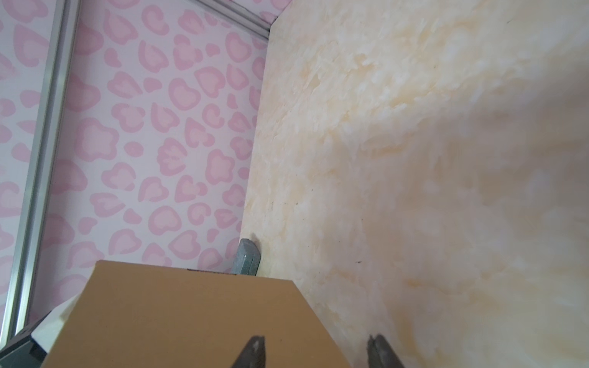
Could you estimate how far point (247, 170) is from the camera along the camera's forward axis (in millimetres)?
768

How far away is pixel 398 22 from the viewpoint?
302 mm

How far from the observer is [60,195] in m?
0.579

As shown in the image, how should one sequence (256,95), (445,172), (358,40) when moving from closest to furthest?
(445,172)
(358,40)
(256,95)

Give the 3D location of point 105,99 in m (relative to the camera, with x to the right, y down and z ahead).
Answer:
(-0.410, -0.171, 0.615)

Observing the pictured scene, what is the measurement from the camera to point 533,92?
0.569 feet

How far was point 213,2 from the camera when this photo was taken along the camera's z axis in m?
0.690

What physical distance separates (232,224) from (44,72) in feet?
1.547

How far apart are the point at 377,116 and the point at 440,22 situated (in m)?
0.101

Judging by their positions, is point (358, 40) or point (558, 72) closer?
point (558, 72)

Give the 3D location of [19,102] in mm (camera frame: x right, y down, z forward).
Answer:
(-525, -144, 553)

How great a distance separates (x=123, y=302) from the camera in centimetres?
15.0

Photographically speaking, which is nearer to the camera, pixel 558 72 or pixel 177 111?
pixel 558 72

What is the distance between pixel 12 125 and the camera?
54.9cm

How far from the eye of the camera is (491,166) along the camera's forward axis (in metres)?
0.188

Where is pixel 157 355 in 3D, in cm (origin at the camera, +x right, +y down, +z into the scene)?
(-6.4, 7.7, 12.2)

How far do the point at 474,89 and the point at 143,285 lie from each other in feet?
0.936

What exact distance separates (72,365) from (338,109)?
1.159 feet

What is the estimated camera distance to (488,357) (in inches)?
6.50

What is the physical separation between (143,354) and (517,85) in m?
0.282

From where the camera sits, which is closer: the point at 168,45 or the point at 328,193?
the point at 328,193

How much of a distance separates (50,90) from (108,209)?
238mm

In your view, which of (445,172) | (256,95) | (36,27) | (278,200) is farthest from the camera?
(256,95)
